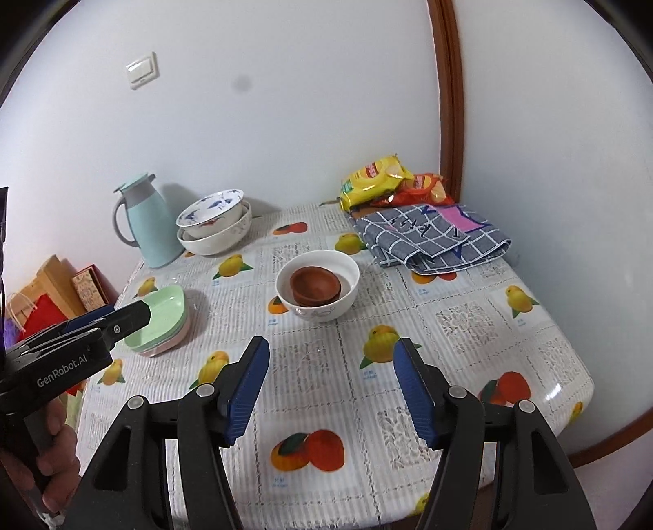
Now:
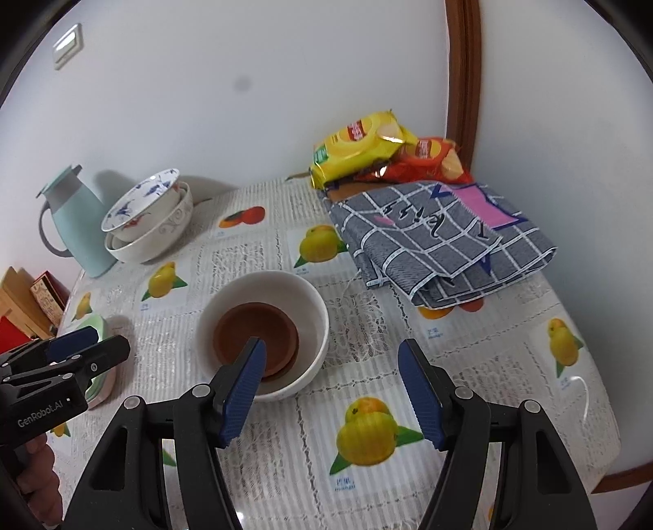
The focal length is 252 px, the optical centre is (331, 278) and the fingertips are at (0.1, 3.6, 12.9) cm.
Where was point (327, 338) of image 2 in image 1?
[356, 288]
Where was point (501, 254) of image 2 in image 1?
[469, 246]
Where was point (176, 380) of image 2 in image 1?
[247, 325]
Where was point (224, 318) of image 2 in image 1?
[293, 276]
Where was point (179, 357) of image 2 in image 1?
[250, 310]
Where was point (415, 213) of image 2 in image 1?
[410, 223]
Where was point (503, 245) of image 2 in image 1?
[470, 241]
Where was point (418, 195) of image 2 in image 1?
[412, 212]
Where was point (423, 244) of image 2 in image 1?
[415, 240]
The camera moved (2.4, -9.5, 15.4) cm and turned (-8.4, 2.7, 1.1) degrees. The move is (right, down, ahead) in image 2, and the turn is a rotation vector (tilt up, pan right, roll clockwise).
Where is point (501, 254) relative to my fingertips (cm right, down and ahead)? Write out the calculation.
Same point in image 1: (469, 246)
Lens distortion: large, but it has little effect on this depth
With the camera's turn undone = (469, 246) rotated by (8.4, -2.7, -1.1) degrees = (457, 206)
Disparity in y = 206 − 254 = -48 px
Pixels from centre = 206 − 278 = -72 px
Depth = (focal length × move down − pixels from centre × move ahead) / disparity = (252 × (-9.5) − (-72) × 15.4) / (-48) = (-2394 − (-1108.8)) / (-48) = -1285.2 / (-48) = 26.8 cm
Right of the camera ≈ 21.8 cm
Down from the camera ≈ -3.0 cm
Offset = (right, down, depth) − fingertips = (21.8, -3.0, 26.8) − (0.1, 3.6, 12.9) = (21.7, -6.6, 13.9) cm
Between the fingers? no
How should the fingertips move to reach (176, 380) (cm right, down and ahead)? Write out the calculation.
Same point in image 1: (247, 325)
Lens distortion: too large to triangulate
Estimated depth ≈ 22.6 cm
Right of the camera ≈ -17.3 cm
Down from the camera ≈ 11.4 cm
Offset = (right, down, depth) − fingertips = (-17.3, 11.4, 22.6) − (0.1, 3.6, 12.9) = (-17.4, 7.8, 9.7) cm
Between the fingers? no
